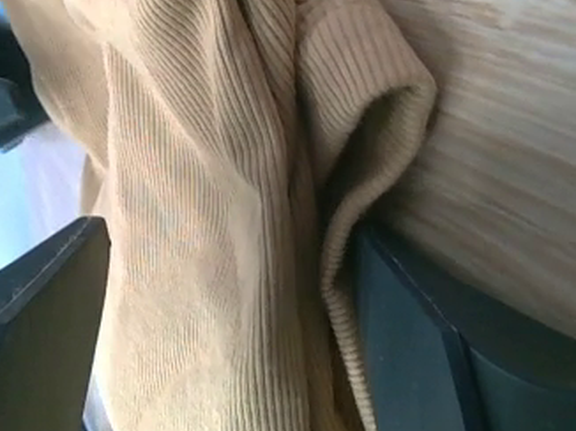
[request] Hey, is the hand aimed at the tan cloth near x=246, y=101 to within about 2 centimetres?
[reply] no
